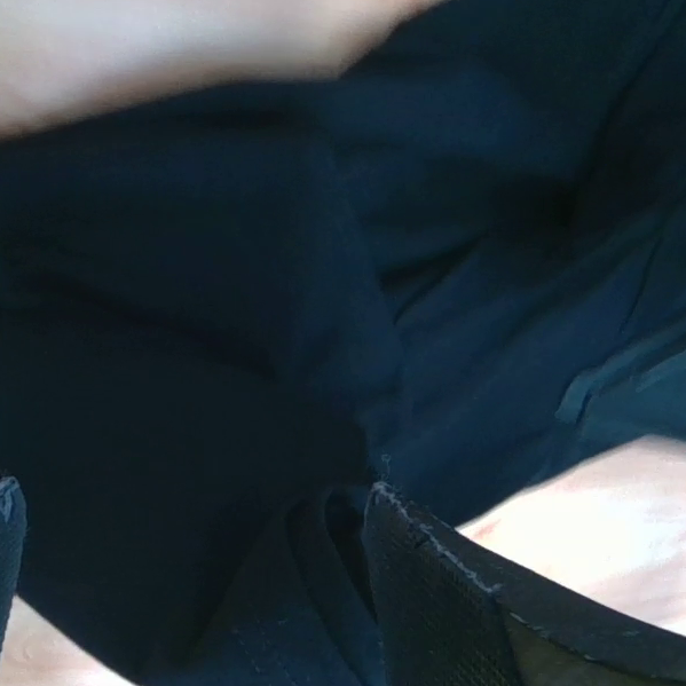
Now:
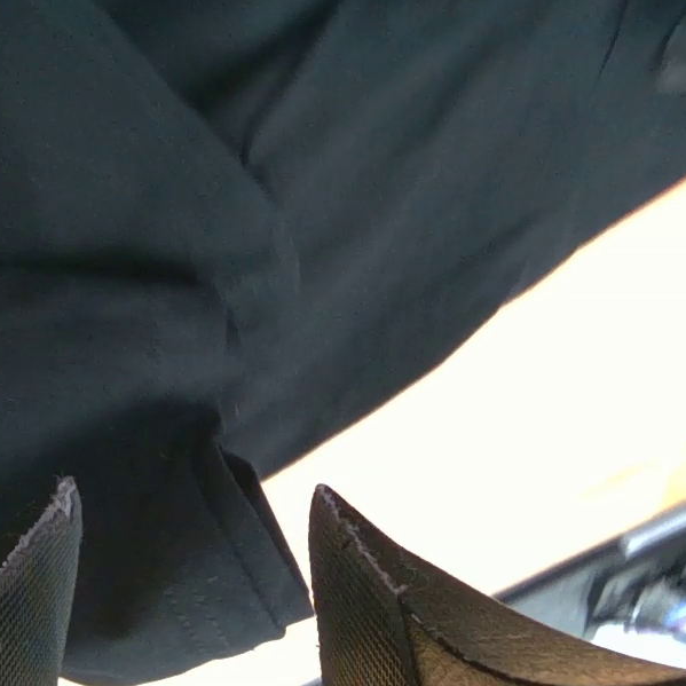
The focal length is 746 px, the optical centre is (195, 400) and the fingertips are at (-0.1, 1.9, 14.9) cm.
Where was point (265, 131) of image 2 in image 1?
[412, 309]
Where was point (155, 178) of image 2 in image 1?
[337, 320]
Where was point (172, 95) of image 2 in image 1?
[372, 273]
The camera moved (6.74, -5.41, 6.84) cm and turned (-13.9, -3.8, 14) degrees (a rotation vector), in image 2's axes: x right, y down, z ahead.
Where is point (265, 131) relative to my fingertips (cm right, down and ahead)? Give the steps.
In image 1: (412, 309)
Lens distortion: small
Corrected for the turn = (412, 309) rotated by (13.9, 3.8, -14) degrees = (430, 51)
Shift in x = 430 − 265 = 165 px
Pixels from centre = 430 − 195 = 235 px
Depth = (focal length × move right − pixels from centre × move ahead) / shift = (746 × 6.74 − 235 × 6.84) / 165 = (5028.04 − 1607.4) / 165 = 3420.64 / 165 = 20.7 cm
Right of the camera = (x − centre x) × depth / focal length = (265 − 195) × 20.7 / 746 = 1.9 cm
Down from the camera = (y − centre y) × depth / focal length = (131 − 400) × 20.7 / 746 = -7.5 cm
From the fingertips = (right, down, depth) − fingertips = (1.9, -7.5, 20.7) − (-0.1, 1.9, 14.9) = (2.0, -9.4, 5.8) cm
Between the fingers? no
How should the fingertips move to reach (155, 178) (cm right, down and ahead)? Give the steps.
In image 1: (337, 320)
Lens distortion: small
Corrected for the turn = (337, 320) rotated by (13.9, 3.8, -14) degrees = (351, 85)
Shift in x = 351 − 155 = 196 px
Pixels from centre = 351 − 195 = 156 px
Depth = (focal length × move right − pixels from centre × move ahead) / shift = (746 × 6.74 − 156 × 6.84) / 196 = (5028.04 − 1067.04) / 196 = 3961 / 196 = 20.2 cm
Right of the camera = (x − centre x) × depth / focal length = (155 − 195) × 20.2 / 746 = -1.1 cm
Down from the camera = (y − centre y) × depth / focal length = (178 − 400) × 20.2 / 746 = -6.0 cm
From the fingertips = (right, down, depth) − fingertips = (-1.1, -6.0, 20.2) − (-0.1, 1.9, 14.9) = (-1.0, -7.9, 5.3) cm
Between the fingers? no
